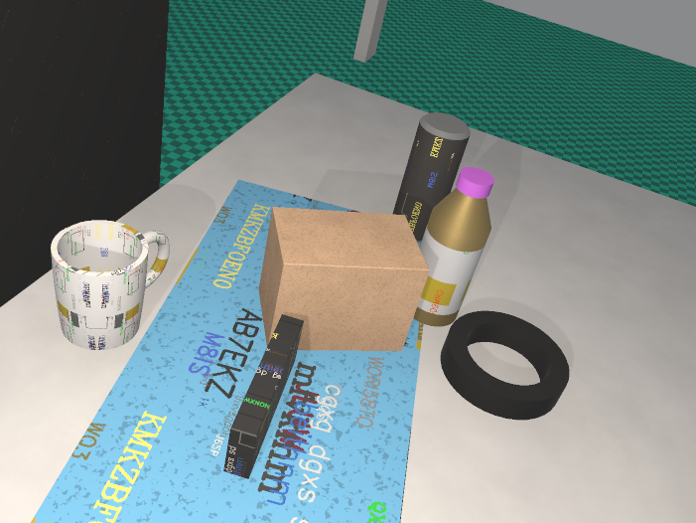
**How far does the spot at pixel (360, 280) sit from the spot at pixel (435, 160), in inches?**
8

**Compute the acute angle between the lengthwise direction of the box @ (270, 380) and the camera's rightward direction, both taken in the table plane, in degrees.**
78

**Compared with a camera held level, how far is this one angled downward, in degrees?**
36

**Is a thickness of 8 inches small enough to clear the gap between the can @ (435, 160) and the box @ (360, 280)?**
no

